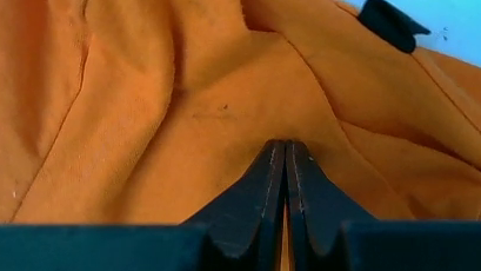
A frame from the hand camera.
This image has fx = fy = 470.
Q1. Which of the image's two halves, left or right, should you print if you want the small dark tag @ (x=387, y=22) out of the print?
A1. Left.

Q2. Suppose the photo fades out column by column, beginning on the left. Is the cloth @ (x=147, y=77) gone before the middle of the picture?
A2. Yes.

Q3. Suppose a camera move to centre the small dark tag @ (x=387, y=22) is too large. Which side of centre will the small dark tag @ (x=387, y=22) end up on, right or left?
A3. Left.

